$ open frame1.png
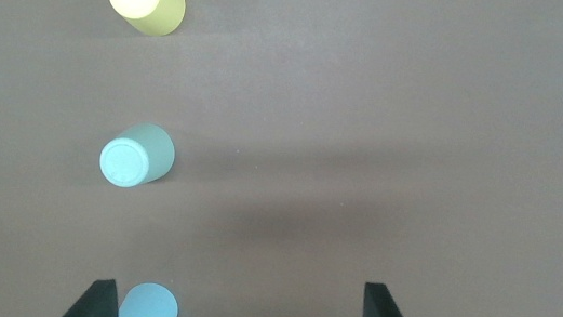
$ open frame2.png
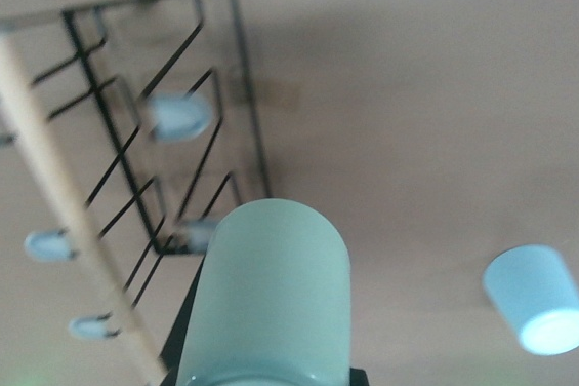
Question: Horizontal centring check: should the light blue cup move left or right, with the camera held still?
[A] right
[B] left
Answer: B

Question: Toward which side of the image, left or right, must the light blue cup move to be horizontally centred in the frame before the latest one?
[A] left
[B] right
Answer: B

